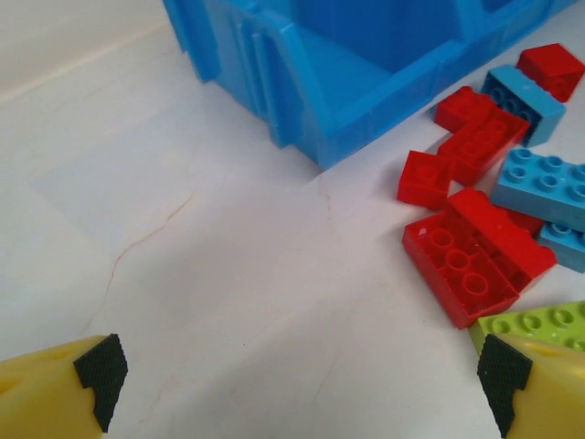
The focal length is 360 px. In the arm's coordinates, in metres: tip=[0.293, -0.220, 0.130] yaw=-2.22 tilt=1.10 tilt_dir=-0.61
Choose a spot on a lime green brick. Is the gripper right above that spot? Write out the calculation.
Lime green brick: pixel (559, 324)
Going straight down, the gripper lands at: (321, 421)
Gap right in the image ≈ 0.123 m
Gap up in the image ≈ 0.037 m
Image right, in the arm's axes = (cos(yaw), sin(yaw)) = (cos(-2.22), sin(-2.22)) = (-0.605, -0.797)
Image up, in the arm's axes = (-sin(yaw), cos(yaw)) = (0.797, -0.605)
Move = gap right * image right + gap up * image up = 0.123 * (-0.605, -0.797) + 0.037 * (0.797, -0.605) = (-0.045, -0.120) m
Target = tip + move = (0.293, -0.220) + (-0.045, -0.120) = (0.248, -0.340) m
Length of the move = sqrt((-0.045)^2 + (-0.120)^2) = 0.128 m
Lined up (within 0.02 m)? 0.128 >= 0.02, so no
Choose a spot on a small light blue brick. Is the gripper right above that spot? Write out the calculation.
Small light blue brick: pixel (513, 91)
Going straight down, the gripper lands at: (321, 421)
Gap right in the image ≈ 0.157 m
Gap up in the image ≈ 0.208 m
Image right, in the arm's axes = (cos(yaw), sin(yaw)) = (cos(-2.22), sin(-2.22)) = (-0.605, -0.797)
Image up, in the arm's axes = (-sin(yaw), cos(yaw)) = (0.797, -0.605)
Move = gap right * image right + gap up * image up = 0.157 * (-0.605, -0.797) + 0.208 * (0.797, -0.605) = (0.071, -0.251) m
Target = tip + move = (0.293, -0.220) + (0.071, -0.251) = (0.364, -0.471) m
Length of the move = sqrt(0.071^2 + (-0.251)^2) = 0.261 m
Lined up (within 0.02 m)? 0.261 >= 0.02, so no
